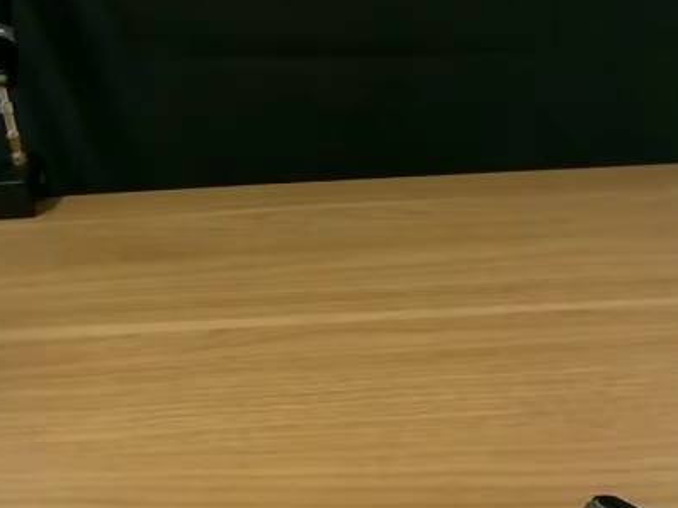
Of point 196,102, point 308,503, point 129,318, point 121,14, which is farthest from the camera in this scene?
point 196,102

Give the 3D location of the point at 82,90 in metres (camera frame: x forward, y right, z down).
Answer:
(0.663, -0.264, -0.169)

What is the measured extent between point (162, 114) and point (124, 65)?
6.1 cm

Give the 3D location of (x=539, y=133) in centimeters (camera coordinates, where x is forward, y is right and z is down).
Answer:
(72.3, 20.5, -12.4)

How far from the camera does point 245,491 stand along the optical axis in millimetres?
292

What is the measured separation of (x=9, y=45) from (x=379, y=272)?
0.380 metres

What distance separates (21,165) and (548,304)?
453 mm

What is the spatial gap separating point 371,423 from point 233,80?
1.457 feet

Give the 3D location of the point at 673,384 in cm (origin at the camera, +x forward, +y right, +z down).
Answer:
(36.7, 17.5, 7.0)

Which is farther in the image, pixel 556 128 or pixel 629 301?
pixel 556 128

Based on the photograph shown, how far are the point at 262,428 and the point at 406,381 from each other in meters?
0.085

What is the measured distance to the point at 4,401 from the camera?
0.341m

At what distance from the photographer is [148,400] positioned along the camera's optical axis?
13.61 inches

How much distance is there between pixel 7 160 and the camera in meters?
0.587

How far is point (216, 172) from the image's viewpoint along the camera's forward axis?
71.5 cm

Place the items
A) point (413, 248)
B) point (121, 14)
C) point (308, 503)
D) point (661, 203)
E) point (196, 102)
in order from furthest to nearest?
1. point (196, 102)
2. point (121, 14)
3. point (661, 203)
4. point (413, 248)
5. point (308, 503)

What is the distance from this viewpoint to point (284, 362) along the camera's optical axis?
378 millimetres

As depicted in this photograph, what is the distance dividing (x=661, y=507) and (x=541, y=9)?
50.6 cm

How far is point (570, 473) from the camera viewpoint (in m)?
0.309

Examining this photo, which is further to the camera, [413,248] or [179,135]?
[179,135]

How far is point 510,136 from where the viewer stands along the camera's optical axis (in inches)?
28.42

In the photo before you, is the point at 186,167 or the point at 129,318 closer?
the point at 129,318

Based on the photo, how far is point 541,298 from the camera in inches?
17.43
